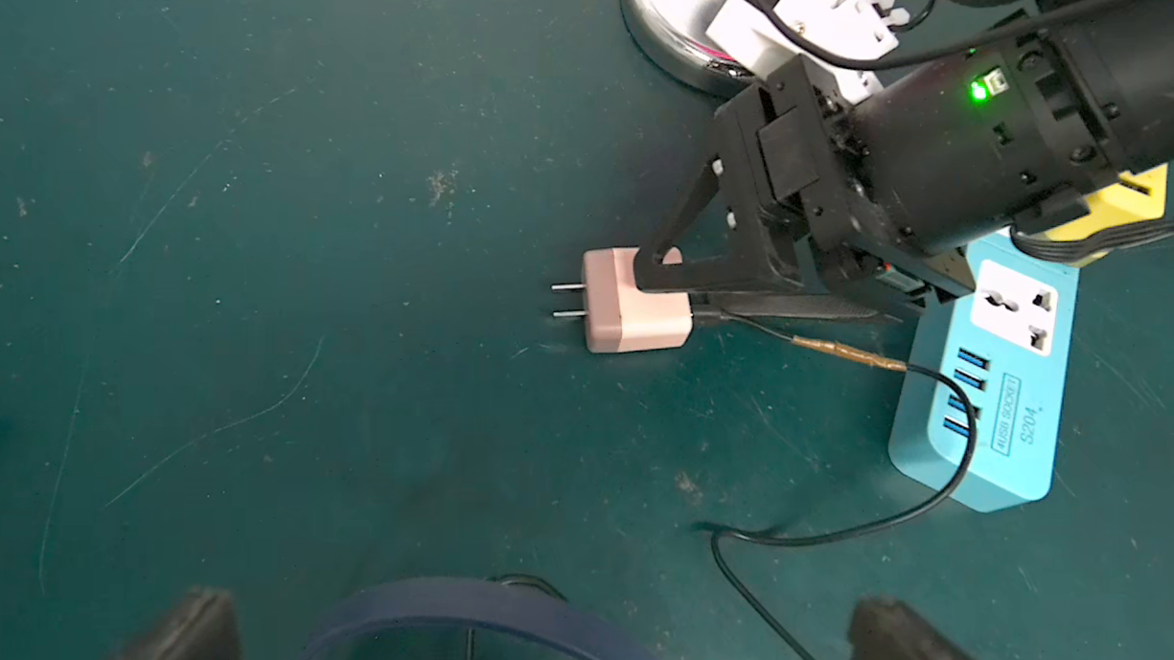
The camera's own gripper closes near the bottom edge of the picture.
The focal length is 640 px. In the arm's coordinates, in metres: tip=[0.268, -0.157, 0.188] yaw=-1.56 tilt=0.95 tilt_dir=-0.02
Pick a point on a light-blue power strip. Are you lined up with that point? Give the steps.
Light-blue power strip: at (997, 339)
Where the gripper would land if lowered straight down: (534, 634)
Gap right in the picture ≈ 0.199 m
Gap up in the picture ≈ 0.104 m
Picture right, in the arm's axes = (cos(yaw), sin(yaw)) = (cos(-1.56), sin(-1.56)) = (0.011, -1.000)
Picture up, in the arm's axes = (-sin(yaw), cos(yaw)) = (1.000, 0.011)
Move = gap right × picture right + gap up × picture up = 0.199 × (0.011, -1.000) + 0.104 × (1.000, 0.011) = (0.106, -0.198) m
Goal = tip + move = (0.268, -0.157) + (0.106, -0.198) = (0.374, -0.355) m
Length of the move = √(0.106² + (-0.198)²) = 0.225 m
Lined up (within 0.02 m)? 0.225 ≥ 0.02, so no
